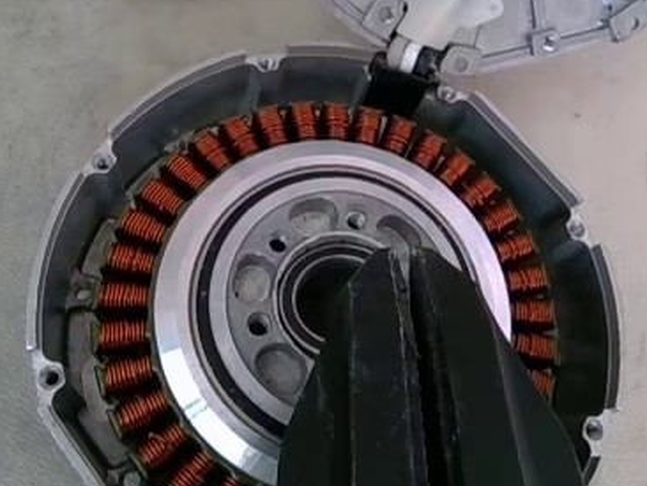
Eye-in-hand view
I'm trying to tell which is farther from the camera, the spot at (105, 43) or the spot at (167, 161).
The spot at (105, 43)

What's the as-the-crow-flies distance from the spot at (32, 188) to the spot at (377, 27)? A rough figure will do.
0.07 meters

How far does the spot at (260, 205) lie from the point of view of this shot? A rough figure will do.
0.12 meters

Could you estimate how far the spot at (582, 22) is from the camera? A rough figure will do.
0.13 meters

